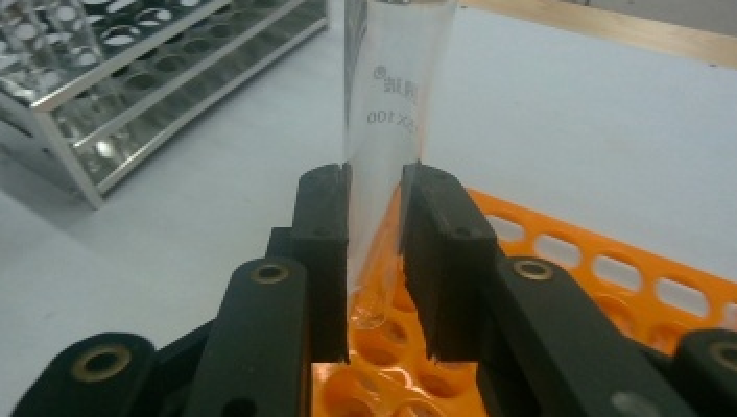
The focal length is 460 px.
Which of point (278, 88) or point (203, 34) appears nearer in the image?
point (203, 34)

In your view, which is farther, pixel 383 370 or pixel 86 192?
pixel 86 192

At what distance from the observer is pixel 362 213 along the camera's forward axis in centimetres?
8.7

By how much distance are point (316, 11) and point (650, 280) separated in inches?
12.01

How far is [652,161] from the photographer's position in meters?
0.29

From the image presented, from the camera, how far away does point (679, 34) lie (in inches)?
16.97

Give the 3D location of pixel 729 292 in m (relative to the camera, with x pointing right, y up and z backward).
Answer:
(0.132, -0.031, -0.173)

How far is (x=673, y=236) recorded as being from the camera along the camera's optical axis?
0.826 feet

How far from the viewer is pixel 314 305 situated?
7.7cm

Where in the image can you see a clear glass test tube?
(391, 105)

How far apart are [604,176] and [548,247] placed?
0.11 m

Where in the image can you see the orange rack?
(571,261)

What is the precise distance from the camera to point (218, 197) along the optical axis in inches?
10.23

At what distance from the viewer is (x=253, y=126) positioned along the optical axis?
30.2cm

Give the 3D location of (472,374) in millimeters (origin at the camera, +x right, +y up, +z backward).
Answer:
(34, -54, -150)

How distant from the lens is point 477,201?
199 millimetres

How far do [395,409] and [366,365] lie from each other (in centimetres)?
1.6

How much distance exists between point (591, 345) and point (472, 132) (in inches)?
10.09

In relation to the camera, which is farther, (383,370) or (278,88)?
(278,88)
